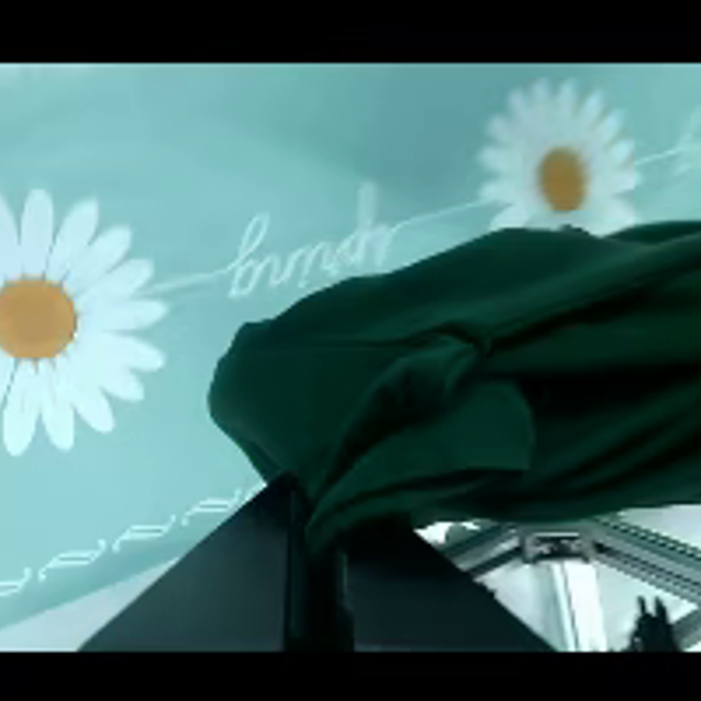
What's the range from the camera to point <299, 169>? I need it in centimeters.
Looks like 41.3 centimeters.

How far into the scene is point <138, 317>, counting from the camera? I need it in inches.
Close to 15.0 inches.

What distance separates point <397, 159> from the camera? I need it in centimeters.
Close to 43.8 centimeters.

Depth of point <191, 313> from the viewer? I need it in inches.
Depth: 15.3 inches.

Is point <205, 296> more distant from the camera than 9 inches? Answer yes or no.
Yes

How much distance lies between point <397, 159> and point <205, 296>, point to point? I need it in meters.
~0.126 meters

